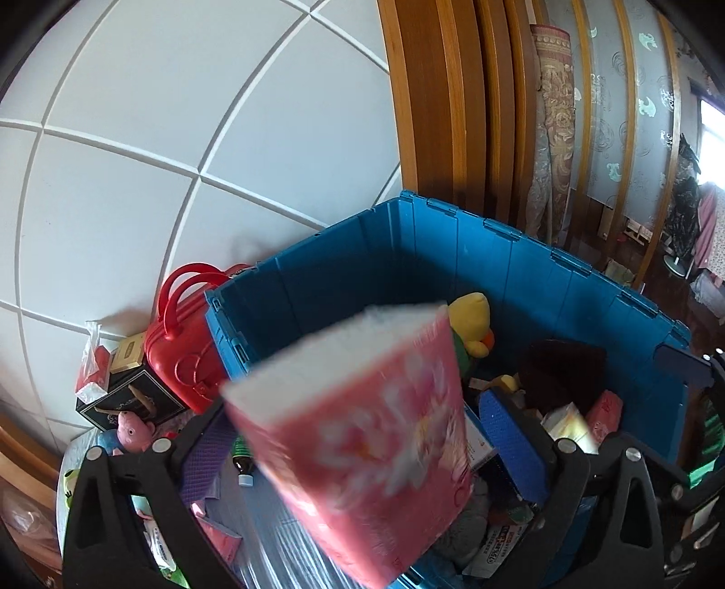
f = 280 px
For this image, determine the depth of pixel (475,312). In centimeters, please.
42.2cm

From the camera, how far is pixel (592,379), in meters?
0.295m

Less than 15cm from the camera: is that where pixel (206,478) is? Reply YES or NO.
YES

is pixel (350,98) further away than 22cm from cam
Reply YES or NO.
YES

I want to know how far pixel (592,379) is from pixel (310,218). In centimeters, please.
64.0cm

